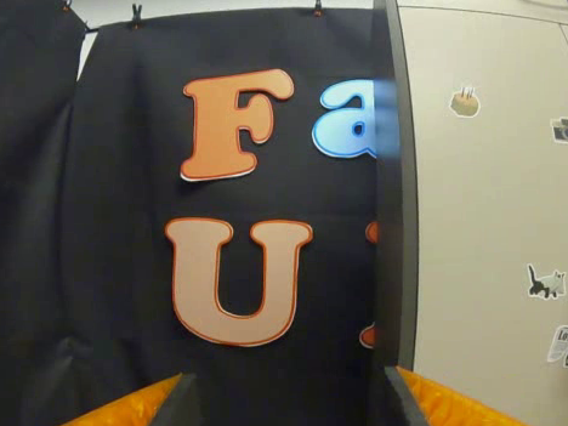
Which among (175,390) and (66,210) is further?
(66,210)

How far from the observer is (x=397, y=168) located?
450mm

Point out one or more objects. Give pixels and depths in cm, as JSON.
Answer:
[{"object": "cabinet", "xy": [500, 243], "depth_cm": 38.5}]

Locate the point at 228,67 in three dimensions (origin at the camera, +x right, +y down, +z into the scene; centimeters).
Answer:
(-14.8, -44.0, 96.2)

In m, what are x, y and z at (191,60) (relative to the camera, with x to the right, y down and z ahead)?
(-0.258, -0.478, 0.975)

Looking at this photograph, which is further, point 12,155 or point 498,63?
point 12,155

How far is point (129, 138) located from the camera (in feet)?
3.016

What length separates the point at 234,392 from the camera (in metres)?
0.835

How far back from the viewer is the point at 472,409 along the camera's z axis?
101mm

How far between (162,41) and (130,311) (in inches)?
33.47

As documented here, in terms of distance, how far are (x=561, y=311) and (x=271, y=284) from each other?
1.989 ft

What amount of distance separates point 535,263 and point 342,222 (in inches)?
19.81

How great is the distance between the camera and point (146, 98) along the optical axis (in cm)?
95.1

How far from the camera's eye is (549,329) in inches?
14.03

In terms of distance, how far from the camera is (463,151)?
0.412m

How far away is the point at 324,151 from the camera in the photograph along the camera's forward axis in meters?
0.889

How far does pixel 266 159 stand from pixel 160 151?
26.8cm

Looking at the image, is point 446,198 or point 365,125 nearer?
point 446,198
